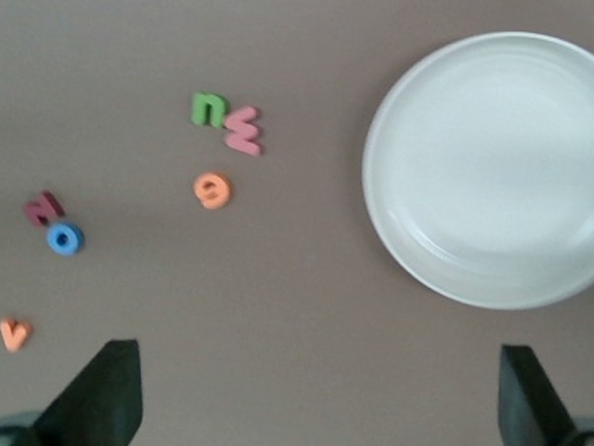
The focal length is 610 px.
How far forward is the plate at (511, 160), measured from the fingertips along where the gripper points?
=> about 11.1 in
Q: in the end effector's frame, how should the end effector translate to align with the plate at (511, 160)?
=> right: 4.7 in / up: 0.4 in
